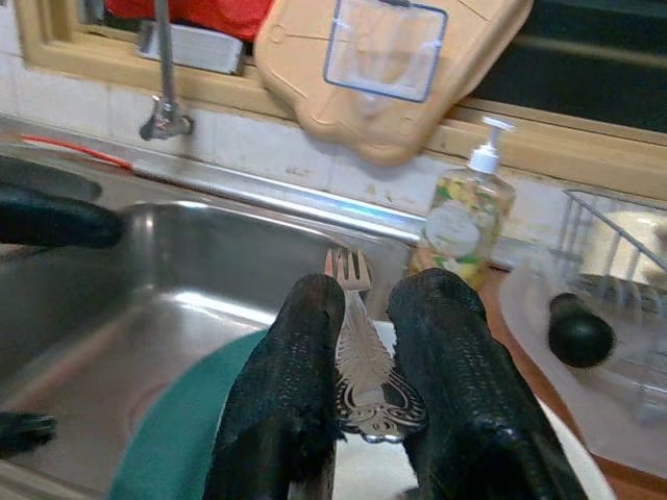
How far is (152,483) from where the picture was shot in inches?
7.08

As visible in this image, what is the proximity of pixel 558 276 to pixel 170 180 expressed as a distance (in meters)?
0.53

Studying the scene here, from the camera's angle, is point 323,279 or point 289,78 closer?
point 323,279

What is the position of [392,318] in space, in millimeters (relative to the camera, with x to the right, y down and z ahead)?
(13, 16, 92)

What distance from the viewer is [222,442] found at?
5.8 cm

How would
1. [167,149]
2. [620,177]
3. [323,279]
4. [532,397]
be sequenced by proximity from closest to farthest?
1. [532,397]
2. [323,279]
3. [620,177]
4. [167,149]

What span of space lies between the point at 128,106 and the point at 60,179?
0.487ft

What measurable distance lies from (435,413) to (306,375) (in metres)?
0.02

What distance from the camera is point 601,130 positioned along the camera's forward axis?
536 mm

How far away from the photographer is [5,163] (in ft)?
2.04

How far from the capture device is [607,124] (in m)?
0.54

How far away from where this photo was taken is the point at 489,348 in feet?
0.22

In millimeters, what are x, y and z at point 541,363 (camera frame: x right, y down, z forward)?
(167, 95, 331)

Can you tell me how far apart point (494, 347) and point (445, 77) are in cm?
49.2

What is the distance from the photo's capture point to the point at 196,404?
0.22m

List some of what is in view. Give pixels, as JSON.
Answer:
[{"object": "silver fork", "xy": [360, 354]}]

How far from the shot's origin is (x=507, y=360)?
0.07 meters

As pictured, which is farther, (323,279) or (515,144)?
(515,144)
